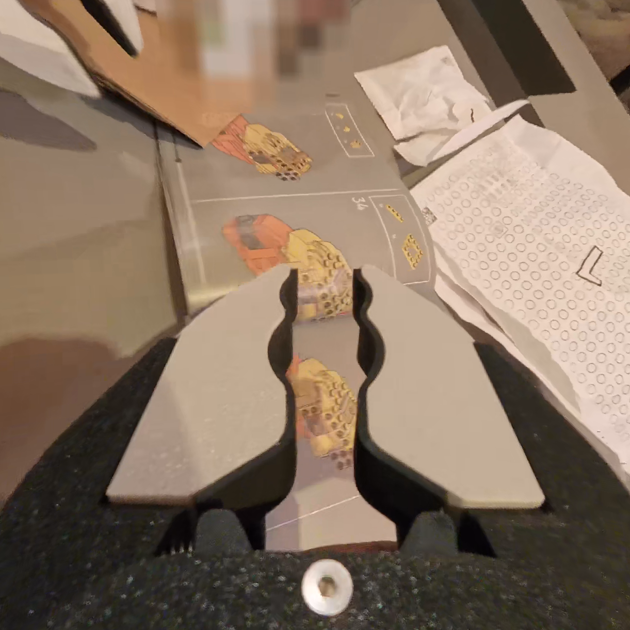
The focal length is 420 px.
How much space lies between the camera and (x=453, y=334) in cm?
9.6

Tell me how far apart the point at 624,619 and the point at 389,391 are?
0.04m

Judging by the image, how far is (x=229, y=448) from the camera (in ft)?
0.23

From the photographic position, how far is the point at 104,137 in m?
0.22

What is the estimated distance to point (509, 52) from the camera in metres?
0.38

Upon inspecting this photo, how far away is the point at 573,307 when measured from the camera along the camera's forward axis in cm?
24.7

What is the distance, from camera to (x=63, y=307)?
0.19 metres

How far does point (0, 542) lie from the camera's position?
5.9cm

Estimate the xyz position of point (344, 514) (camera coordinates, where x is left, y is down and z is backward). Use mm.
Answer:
(-14, 92, -197)

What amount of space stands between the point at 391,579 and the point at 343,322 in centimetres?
17.6

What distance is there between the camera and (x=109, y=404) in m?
0.08

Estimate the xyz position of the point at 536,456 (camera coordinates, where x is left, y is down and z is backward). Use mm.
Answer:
(-37, 23, -70)

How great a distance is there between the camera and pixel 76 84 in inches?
6.31

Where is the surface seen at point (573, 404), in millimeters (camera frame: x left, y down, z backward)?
(-155, 53, -246)

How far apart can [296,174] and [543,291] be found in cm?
16.4

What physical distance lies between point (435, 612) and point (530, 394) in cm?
4.7
